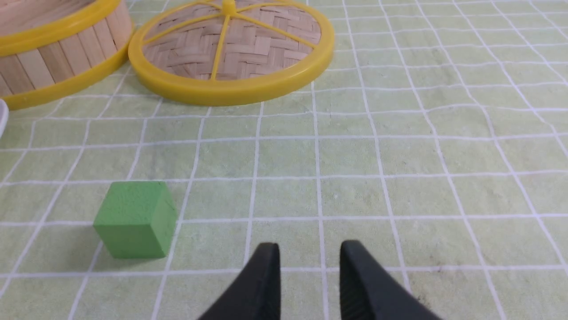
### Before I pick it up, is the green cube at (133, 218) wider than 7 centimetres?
nope

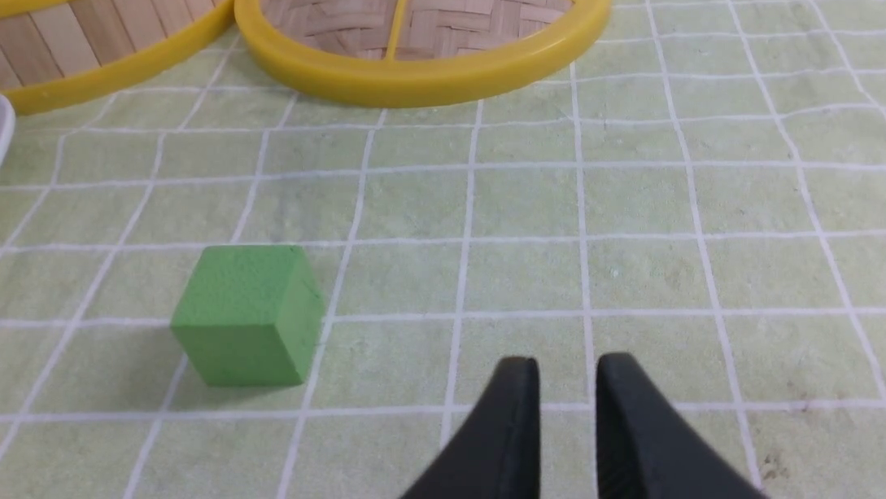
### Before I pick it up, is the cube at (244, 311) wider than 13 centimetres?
nope

